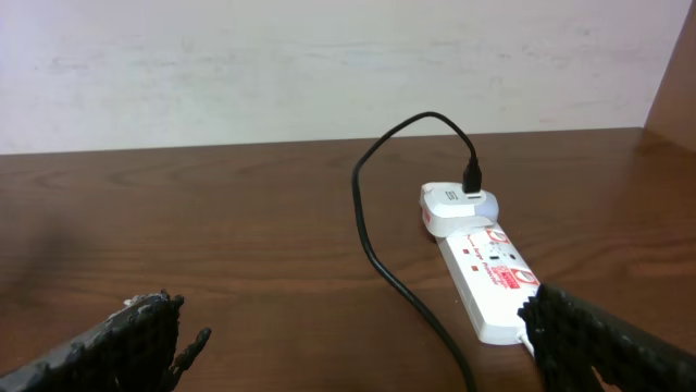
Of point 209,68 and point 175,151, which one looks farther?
point 175,151

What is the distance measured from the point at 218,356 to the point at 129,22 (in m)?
0.490

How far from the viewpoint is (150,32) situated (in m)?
0.514

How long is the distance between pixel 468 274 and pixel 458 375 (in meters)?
0.085

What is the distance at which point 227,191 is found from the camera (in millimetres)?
482

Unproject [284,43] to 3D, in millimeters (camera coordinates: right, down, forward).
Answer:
(-92, -229, 534)

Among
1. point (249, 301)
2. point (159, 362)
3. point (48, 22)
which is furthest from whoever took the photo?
point (48, 22)

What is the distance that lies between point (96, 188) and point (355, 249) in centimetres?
39.1

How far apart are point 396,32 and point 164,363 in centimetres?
54.7

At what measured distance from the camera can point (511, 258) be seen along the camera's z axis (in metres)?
0.318

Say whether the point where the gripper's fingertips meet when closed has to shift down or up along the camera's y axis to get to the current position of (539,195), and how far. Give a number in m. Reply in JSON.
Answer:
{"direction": "up", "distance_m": 0.033}

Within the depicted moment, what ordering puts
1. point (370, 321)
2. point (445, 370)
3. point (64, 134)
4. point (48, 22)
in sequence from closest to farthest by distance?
point (445, 370) → point (370, 321) → point (48, 22) → point (64, 134)

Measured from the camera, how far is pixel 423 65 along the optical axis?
0.564 meters

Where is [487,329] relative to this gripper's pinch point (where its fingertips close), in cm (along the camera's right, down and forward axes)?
(10.9, 6.8, 17.2)

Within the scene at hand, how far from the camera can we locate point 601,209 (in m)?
0.422

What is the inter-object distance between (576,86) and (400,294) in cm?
51.5

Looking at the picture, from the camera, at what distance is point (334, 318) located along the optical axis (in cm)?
29.7

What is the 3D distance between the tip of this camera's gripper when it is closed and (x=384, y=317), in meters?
0.216

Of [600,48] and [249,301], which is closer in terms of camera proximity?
[249,301]

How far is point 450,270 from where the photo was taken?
338 mm

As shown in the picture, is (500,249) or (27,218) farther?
(27,218)

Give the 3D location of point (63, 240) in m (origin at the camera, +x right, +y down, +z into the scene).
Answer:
(-0.321, 0.052, 0.399)

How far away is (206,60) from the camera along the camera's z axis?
0.539 m

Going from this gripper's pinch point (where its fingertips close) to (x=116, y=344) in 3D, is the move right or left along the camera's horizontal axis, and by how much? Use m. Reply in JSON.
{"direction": "left", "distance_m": 0.047}

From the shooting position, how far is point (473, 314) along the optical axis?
11.23 inches

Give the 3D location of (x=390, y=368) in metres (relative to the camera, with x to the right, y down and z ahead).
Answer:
(0.034, 0.128, 0.257)

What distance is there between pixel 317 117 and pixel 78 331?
0.430m
